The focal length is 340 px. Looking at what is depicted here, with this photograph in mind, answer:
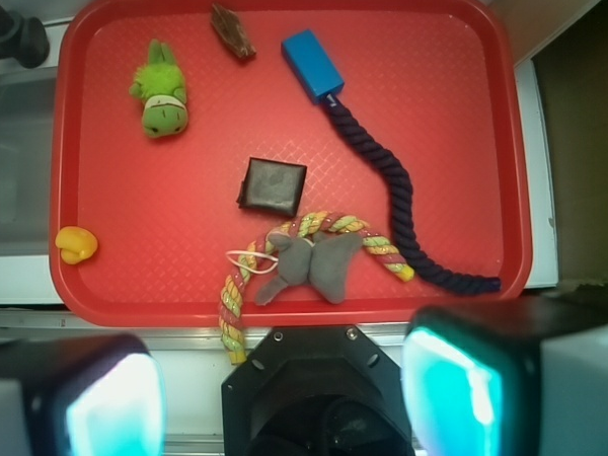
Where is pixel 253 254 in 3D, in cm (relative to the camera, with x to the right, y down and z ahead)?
(-4.1, 2.2, 27.1)

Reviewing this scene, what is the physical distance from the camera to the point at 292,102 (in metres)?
0.29

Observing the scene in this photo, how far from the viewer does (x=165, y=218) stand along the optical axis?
10.94 inches

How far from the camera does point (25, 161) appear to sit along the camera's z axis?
0.936 feet

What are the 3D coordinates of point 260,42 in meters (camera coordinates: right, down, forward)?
(-0.038, -0.168, 0.299)

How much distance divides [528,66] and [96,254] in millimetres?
441

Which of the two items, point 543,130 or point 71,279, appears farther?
point 543,130

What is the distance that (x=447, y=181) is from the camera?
0.980ft

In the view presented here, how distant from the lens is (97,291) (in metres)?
0.27

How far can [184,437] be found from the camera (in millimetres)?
269

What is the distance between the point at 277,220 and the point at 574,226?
0.27 m

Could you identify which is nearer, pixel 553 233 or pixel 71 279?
pixel 71 279

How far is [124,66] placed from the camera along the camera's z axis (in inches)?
11.37

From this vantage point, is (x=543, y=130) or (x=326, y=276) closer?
(x=326, y=276)

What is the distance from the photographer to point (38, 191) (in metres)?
0.28

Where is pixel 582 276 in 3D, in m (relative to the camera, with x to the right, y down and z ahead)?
(0.251, 0.043, 0.290)

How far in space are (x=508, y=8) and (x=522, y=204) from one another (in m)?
0.18

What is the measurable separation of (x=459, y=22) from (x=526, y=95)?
0.10 meters

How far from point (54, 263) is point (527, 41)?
45.0cm

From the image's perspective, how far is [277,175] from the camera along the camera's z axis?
264mm

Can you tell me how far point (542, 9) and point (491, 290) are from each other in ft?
0.78
